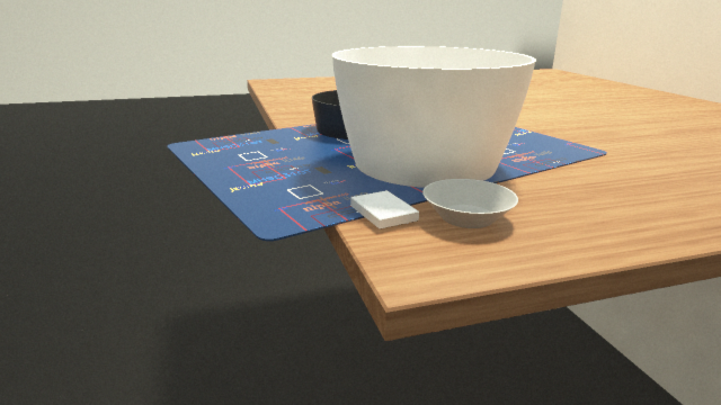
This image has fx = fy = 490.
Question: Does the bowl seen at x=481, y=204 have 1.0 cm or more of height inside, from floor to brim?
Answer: Yes

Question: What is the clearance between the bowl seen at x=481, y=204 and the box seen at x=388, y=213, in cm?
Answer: 1.3

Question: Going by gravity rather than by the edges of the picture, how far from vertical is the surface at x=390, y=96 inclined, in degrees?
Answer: 9

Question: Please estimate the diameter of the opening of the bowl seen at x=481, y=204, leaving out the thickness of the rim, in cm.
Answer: 8.6

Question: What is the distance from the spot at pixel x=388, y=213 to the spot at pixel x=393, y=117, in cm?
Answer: 11.0

